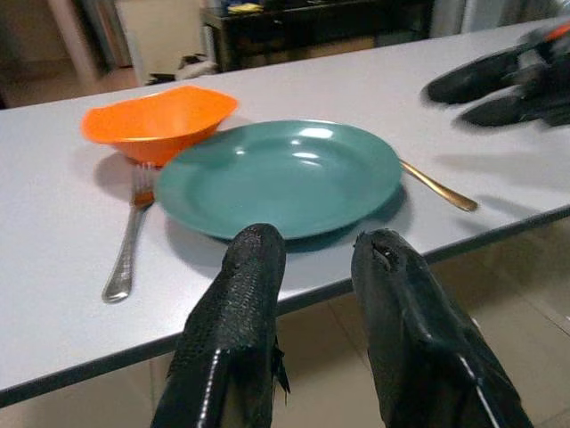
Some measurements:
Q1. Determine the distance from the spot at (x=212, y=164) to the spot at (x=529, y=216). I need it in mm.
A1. 319

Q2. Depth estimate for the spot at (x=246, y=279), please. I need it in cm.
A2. 7.1

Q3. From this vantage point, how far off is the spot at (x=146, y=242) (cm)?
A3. 32.3

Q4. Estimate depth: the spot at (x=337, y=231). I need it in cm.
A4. 31.9

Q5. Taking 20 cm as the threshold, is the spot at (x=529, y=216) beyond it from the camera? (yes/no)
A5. yes

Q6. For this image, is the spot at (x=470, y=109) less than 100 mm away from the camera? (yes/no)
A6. no

